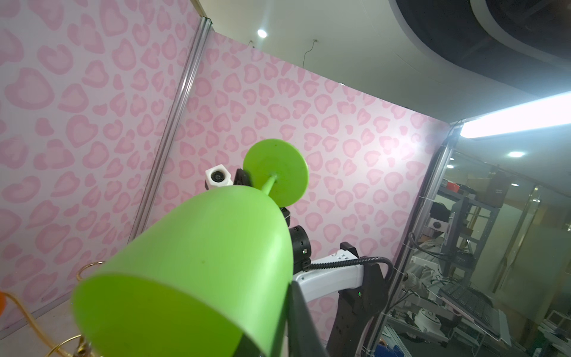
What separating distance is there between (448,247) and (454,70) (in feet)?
7.24

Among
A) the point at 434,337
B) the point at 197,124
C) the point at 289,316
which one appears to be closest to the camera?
the point at 289,316

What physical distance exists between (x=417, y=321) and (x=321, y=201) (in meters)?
1.01

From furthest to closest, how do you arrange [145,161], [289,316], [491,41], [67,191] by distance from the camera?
[491,41] > [145,161] > [67,191] > [289,316]

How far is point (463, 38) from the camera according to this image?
1.85 metres

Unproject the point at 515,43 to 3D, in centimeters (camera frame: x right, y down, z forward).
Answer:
(179.8, -95.5, 151.0)

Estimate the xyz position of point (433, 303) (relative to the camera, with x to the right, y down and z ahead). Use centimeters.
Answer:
(58.5, 43.9, 74.7)

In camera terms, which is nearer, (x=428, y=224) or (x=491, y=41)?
(x=428, y=224)

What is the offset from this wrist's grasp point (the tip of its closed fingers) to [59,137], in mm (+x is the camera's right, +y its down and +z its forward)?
(-495, -139, 358)

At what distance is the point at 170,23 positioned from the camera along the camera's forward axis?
64.0cm

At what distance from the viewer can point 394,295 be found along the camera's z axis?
0.77 m

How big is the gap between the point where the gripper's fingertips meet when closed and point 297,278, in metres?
0.29

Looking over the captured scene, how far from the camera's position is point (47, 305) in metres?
0.54

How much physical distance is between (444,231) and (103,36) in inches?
45.40

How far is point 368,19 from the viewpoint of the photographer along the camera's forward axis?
5.982ft

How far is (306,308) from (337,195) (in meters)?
0.77

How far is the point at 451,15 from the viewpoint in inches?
68.60

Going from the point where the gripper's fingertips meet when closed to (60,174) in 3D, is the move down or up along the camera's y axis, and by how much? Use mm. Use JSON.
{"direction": "up", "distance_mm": 61}

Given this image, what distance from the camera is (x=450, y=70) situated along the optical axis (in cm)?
202.0

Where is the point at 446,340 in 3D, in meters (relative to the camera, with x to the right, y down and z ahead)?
(0.933, 0.837, 1.100)

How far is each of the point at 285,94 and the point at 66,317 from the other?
0.93 meters

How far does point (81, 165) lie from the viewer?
52.0cm

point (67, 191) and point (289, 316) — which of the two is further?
point (67, 191)

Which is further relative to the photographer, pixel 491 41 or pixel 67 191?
pixel 491 41

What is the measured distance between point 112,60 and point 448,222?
1140 millimetres

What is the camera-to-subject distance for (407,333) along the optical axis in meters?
1.14

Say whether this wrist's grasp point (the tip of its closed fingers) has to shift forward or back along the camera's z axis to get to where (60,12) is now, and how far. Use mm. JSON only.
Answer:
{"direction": "forward", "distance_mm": 294}
